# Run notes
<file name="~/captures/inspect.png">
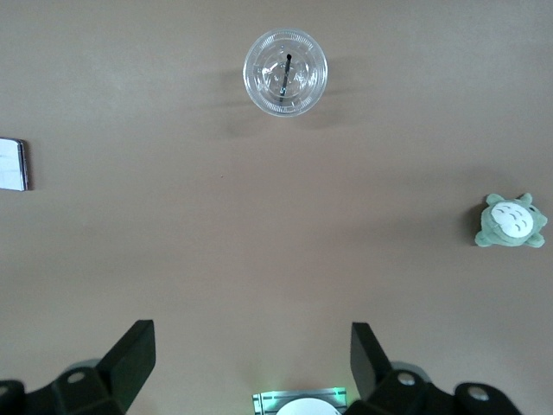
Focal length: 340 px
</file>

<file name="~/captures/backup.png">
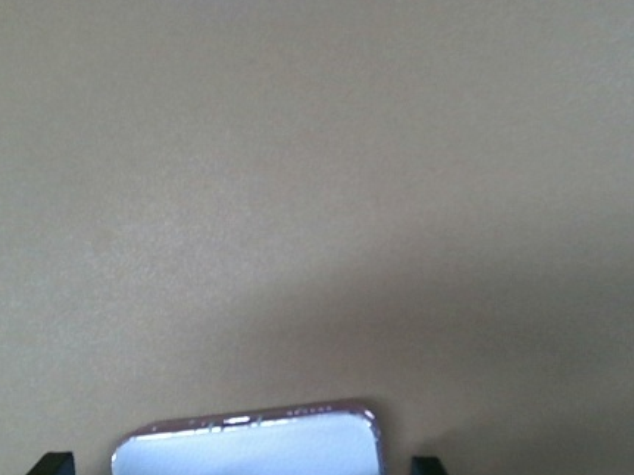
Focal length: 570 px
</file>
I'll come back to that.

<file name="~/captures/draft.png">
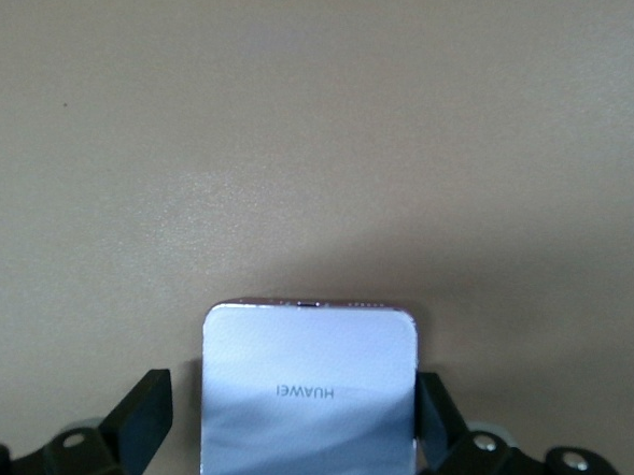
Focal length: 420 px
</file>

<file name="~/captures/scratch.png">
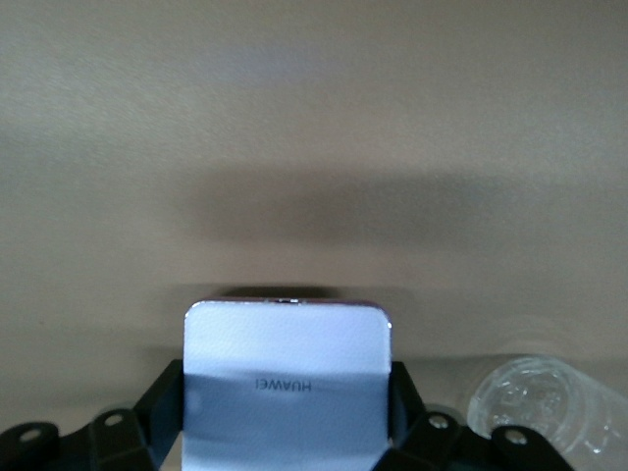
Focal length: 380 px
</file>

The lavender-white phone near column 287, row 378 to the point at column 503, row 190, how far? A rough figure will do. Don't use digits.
five inches
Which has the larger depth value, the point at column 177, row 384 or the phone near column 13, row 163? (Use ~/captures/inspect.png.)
the point at column 177, row 384
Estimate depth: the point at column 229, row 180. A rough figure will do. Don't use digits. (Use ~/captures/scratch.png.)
six inches
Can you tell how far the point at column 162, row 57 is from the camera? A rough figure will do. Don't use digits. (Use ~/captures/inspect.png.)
twenty inches
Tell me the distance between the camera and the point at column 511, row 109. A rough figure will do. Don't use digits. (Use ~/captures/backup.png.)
seven inches
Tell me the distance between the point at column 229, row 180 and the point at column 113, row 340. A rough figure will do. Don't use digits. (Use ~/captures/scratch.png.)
three inches
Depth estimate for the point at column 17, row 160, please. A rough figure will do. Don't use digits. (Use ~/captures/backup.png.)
seven inches
